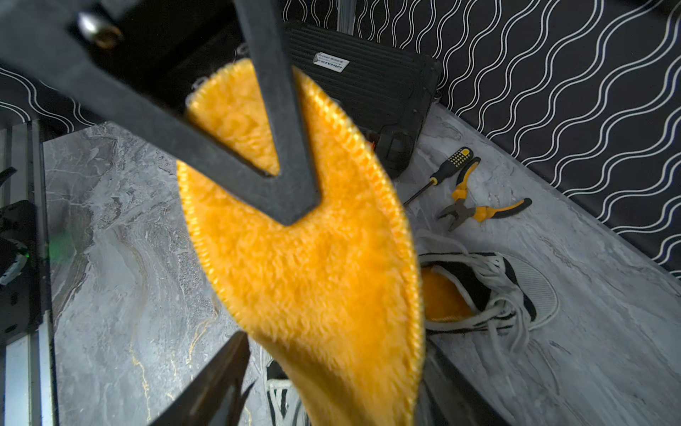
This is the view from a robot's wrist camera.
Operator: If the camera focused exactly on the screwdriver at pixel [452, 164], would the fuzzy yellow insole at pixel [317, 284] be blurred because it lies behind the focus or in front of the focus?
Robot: in front of the focus
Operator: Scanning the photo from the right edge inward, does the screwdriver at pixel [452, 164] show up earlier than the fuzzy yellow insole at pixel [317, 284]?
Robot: yes
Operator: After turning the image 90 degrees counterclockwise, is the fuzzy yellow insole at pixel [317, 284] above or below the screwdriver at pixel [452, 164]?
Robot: below
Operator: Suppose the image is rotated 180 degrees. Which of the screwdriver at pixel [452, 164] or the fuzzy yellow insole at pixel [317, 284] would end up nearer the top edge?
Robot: the fuzzy yellow insole
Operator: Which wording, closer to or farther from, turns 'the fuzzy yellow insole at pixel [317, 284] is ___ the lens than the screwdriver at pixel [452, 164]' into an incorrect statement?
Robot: farther from
